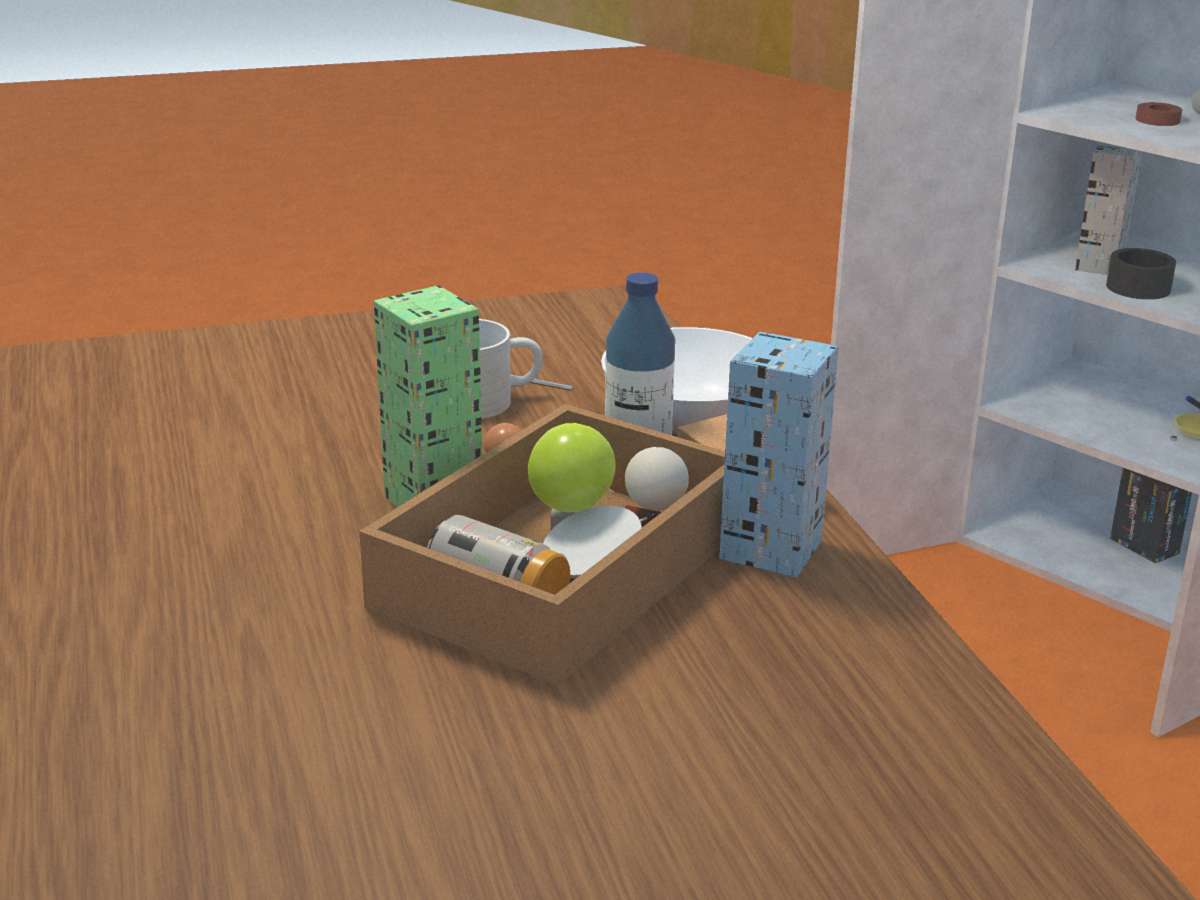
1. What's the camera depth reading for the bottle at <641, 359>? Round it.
About 1.5 metres
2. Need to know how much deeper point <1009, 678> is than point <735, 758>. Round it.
About 1.2 metres
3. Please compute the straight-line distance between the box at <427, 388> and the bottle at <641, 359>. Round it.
About 0.2 metres
